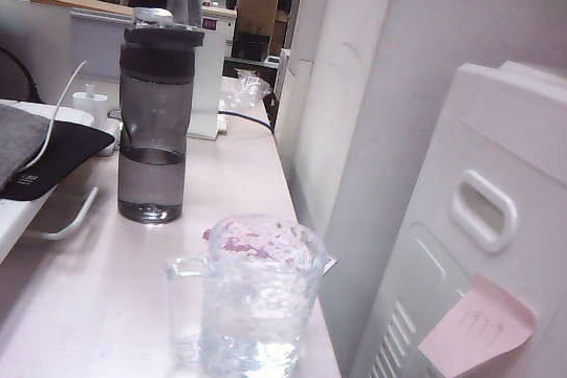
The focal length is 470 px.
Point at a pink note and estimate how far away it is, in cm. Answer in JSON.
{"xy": [476, 327], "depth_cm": 34.7}
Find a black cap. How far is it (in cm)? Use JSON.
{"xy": [157, 61], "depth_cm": 43.3}
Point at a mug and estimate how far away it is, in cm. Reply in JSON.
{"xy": [259, 299], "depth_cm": 28.7}
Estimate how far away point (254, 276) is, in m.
0.278
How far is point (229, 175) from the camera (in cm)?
66.6
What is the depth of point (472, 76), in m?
0.398
